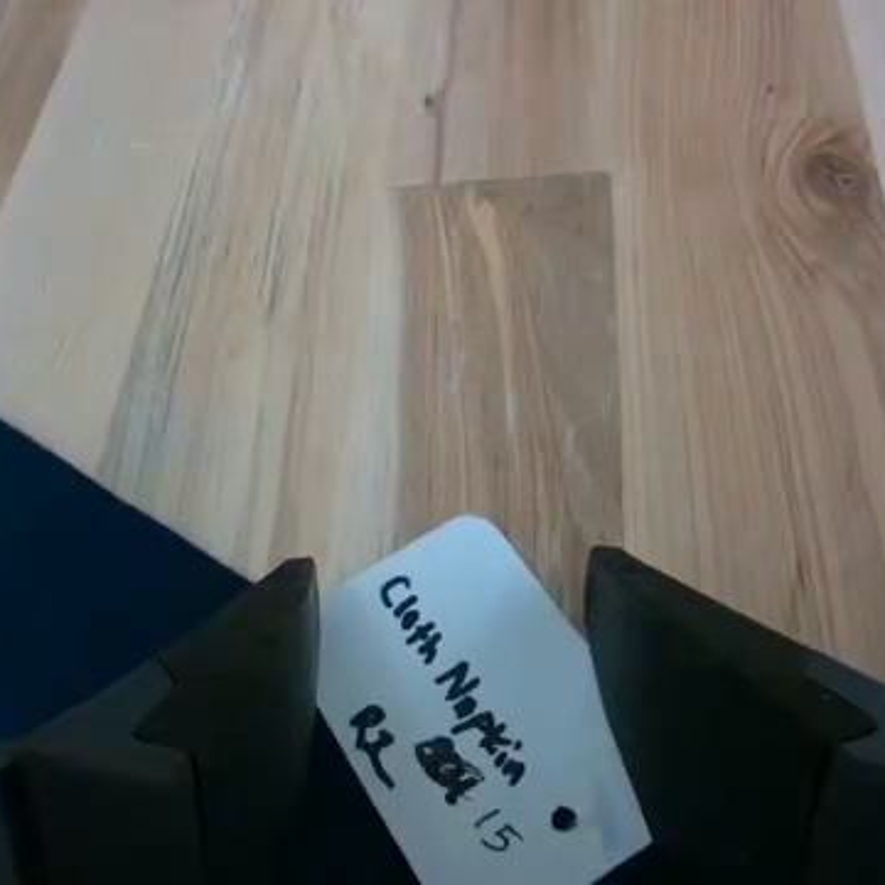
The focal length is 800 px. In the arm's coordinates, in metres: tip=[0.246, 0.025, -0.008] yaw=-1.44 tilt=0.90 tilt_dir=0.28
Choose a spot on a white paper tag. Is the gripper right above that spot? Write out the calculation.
White paper tag: pixel (456, 672)
Going straight down, the gripper lands at: (451, 597)
Error right in the picture ~ 0.000 m
Error up in the picture ~ -0.011 m
Picture right, in the arm's axes = (cos(yaw), sin(yaw)) = (cos(-1.44), sin(-1.44)) = (0.130, -0.991)
Picture up, in the arm's axes = (-sin(yaw), cos(yaw)) = (0.991, 0.130)
Move = error right * picture right + error up * picture up = 0.000 * (0.130, -0.991) + (-0.011) * (0.991, 0.130) = (-0.011, -0.001) m
Target = tip + move = (0.246, 0.025) + (-0.011, -0.001) = (0.235, 0.024) m
Length of the move = sqrt((-0.011)**2 + (-0.001)**2) = 0.011 m
Lined up (within 0.02 m)? 0.011 < 0.02, so yes
